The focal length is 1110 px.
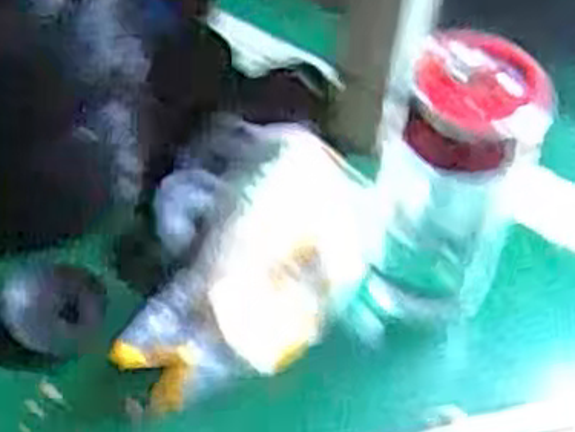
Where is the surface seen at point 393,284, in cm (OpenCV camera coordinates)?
(6.2, 4.0, 65.8)

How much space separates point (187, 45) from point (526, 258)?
0.924 feet

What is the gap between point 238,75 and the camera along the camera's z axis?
0.794 meters

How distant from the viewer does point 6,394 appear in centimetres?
61.0

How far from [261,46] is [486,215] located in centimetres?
23.5

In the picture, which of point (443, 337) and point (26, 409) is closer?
point (26, 409)

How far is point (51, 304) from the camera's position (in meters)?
0.624

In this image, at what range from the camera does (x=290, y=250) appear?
0.622m

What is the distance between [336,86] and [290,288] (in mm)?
196

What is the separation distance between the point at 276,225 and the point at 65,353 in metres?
0.139

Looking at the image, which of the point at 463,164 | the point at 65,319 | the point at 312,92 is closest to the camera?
the point at 463,164

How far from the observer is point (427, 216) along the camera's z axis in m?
0.633

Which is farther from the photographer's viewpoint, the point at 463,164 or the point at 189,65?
the point at 189,65

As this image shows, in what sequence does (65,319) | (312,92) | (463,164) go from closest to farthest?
(463,164)
(65,319)
(312,92)

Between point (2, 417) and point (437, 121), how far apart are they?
0.287 m

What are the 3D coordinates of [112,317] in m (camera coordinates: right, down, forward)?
(-0.099, 0.058, 0.622)

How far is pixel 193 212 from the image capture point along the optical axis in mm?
672

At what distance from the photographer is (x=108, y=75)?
0.625 metres

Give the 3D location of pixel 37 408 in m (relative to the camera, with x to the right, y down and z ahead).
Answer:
(-0.140, 0.107, 0.608)

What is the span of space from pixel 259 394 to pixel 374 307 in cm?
10.0

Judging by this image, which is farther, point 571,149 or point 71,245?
point 571,149

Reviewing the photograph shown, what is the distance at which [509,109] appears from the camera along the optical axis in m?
0.532

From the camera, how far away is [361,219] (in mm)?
641
